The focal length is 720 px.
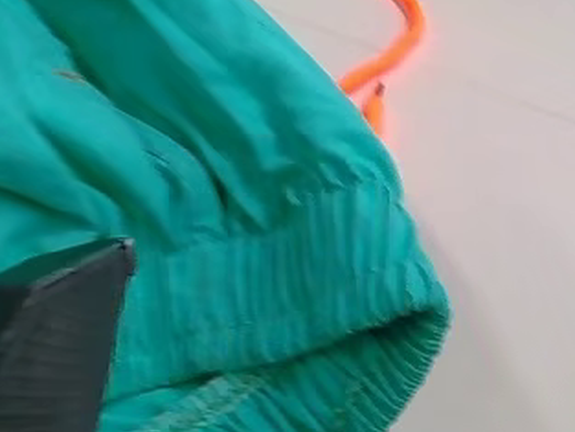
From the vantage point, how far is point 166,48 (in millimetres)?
148

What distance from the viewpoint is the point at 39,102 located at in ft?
0.470

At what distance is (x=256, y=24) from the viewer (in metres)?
0.150

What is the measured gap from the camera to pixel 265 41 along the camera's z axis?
14.7 centimetres

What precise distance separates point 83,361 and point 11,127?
6.7cm

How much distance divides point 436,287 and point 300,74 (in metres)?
0.050

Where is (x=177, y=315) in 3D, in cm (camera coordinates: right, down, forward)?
(-2.0, 1.9, 13.7)

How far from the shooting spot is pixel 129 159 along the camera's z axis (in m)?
0.143

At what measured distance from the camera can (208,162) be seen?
0.145 metres

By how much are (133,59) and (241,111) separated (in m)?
0.029

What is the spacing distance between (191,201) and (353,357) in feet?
0.146

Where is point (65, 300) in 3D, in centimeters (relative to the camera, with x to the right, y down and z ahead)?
(-2.4, 0.9, 7.9)

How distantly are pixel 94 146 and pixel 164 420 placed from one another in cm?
5.4

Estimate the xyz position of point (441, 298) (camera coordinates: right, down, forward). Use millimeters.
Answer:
(27, 14, 122)

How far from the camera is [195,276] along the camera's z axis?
0.139 meters

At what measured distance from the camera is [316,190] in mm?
132

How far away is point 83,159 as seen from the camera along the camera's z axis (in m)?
0.142

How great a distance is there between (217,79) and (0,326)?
87 millimetres
